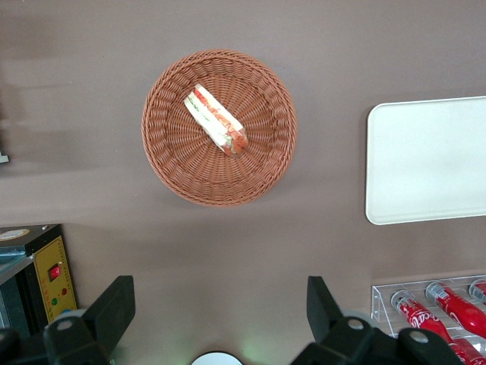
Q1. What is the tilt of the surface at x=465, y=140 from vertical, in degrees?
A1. 90°.

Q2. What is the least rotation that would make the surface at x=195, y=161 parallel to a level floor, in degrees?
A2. 4°.

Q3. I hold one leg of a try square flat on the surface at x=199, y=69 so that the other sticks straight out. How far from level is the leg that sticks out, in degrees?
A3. 27°.

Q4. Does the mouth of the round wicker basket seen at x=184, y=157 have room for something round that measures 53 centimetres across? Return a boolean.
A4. False

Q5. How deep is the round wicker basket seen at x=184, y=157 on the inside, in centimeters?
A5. 5 centimetres.

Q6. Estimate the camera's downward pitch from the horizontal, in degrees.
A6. 78°.

